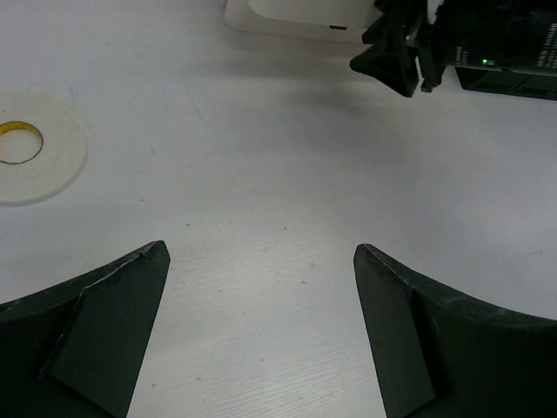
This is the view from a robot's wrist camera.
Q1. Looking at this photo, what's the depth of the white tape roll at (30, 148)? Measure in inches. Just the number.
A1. 11.7

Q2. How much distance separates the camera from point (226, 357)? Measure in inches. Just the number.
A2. 11.3

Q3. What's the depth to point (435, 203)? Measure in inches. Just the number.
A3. 16.0

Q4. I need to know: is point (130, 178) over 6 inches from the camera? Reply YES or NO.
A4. YES

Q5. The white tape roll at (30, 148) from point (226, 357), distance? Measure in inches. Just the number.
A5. 9.8

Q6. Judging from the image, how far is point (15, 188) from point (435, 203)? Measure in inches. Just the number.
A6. 16.9

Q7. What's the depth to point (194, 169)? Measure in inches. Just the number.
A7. 13.3

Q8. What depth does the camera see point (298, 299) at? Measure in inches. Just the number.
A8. 12.6

